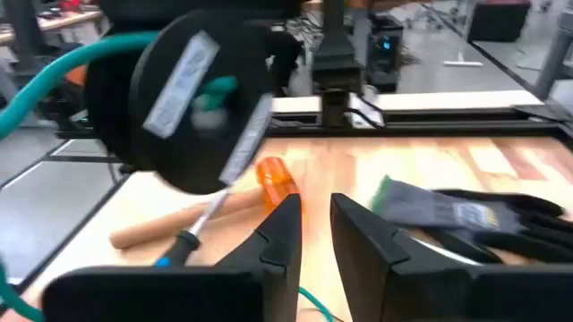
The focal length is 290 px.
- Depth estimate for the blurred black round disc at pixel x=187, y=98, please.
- About 9.6 cm from the camera.
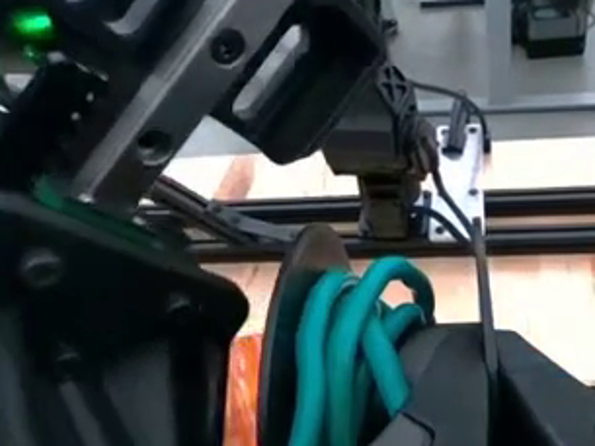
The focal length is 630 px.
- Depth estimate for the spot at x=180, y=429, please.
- About 10.7 cm from the camera.
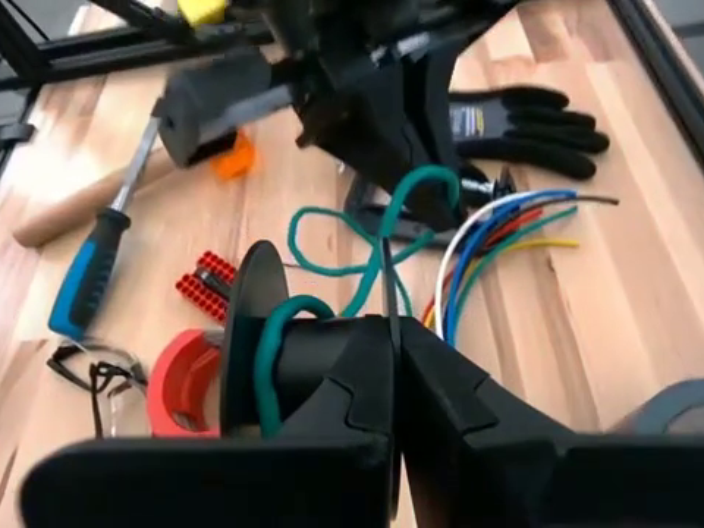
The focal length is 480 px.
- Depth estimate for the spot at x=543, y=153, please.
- About 42.4 cm from the camera.
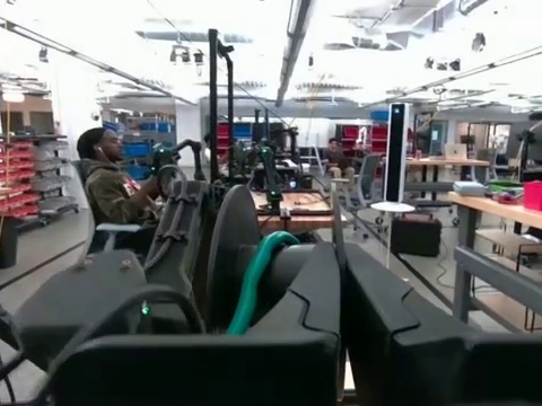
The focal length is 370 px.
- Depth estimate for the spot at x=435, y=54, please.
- About 540.3 cm from the camera.
